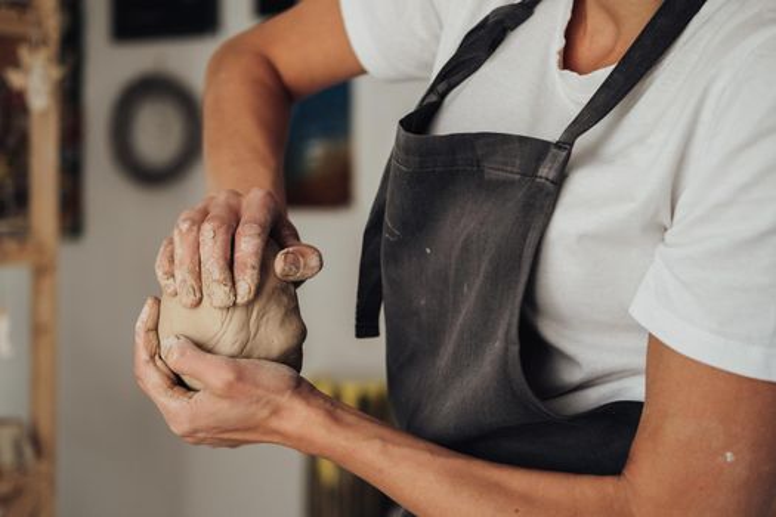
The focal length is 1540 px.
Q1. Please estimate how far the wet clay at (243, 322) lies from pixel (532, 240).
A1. 0.27 meters

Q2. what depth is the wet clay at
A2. 1.35 meters

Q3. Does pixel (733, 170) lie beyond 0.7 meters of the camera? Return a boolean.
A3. true

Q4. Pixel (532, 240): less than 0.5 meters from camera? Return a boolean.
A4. false

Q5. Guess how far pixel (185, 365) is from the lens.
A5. 1.28 meters

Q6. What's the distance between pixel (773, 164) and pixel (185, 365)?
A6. 0.50 meters

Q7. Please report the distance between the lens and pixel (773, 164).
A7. 1.15 meters

